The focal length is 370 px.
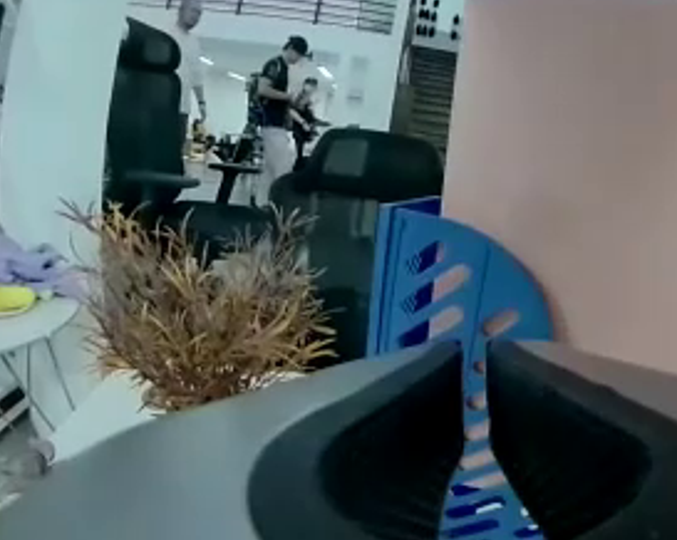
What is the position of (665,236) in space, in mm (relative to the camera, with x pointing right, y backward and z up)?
(161, -140, 7)

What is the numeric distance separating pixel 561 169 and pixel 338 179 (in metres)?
0.78

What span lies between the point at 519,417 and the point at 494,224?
4.63 inches

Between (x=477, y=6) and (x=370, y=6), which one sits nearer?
(x=477, y=6)

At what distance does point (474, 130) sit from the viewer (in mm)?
181

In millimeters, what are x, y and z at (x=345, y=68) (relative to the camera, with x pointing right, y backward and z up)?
(-26, -5234, 3042)

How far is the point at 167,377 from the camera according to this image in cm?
30.6

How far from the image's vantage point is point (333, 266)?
94.8cm

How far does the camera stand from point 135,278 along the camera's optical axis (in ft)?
1.06

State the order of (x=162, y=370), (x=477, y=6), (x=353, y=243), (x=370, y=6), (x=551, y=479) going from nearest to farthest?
(x=551, y=479) < (x=477, y=6) < (x=162, y=370) < (x=353, y=243) < (x=370, y=6)

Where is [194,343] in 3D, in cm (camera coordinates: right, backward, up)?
(-10.9, -30.2, -5.7)

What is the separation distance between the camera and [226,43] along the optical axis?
214.25 inches

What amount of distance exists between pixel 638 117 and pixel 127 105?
1.61 meters

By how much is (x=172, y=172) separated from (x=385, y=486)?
1.75 metres

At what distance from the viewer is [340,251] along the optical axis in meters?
0.94

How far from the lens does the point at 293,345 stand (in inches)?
11.90

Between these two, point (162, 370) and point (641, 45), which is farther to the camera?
point (162, 370)

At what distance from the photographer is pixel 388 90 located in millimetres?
2565

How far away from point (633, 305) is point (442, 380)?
13.5 cm

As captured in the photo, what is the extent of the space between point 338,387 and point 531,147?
0.498ft

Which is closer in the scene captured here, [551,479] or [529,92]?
[551,479]

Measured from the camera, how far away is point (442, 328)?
205 millimetres

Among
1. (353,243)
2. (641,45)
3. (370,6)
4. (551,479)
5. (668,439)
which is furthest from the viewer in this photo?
(370,6)
